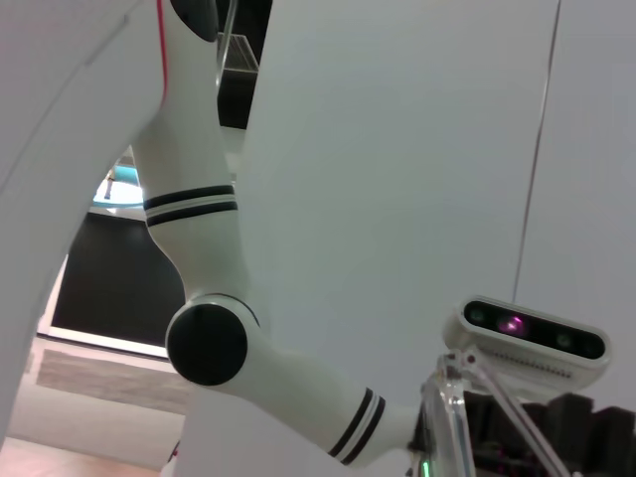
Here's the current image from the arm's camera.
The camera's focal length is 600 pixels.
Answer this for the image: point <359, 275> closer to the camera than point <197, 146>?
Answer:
no
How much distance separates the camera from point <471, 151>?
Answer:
Depth: 70.1 centimeters.
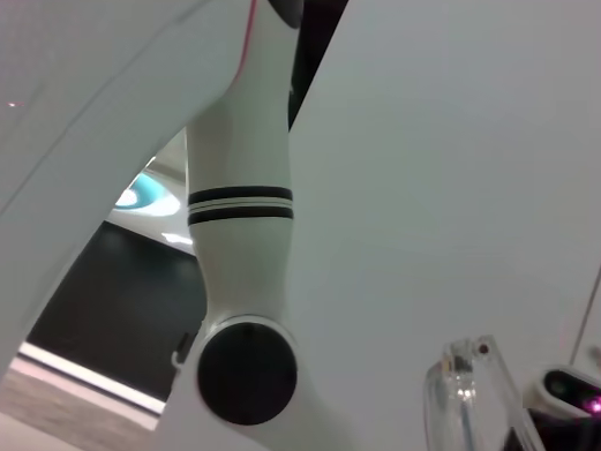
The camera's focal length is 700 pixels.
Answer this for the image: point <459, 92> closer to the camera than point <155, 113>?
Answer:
no
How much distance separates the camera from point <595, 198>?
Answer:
Depth: 69.6 centimeters.
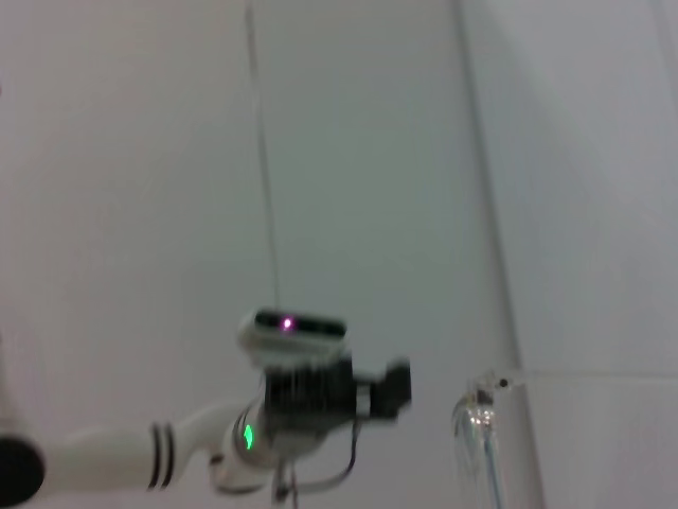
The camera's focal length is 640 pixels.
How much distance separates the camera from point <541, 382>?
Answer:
Depth: 91.0 centimeters.
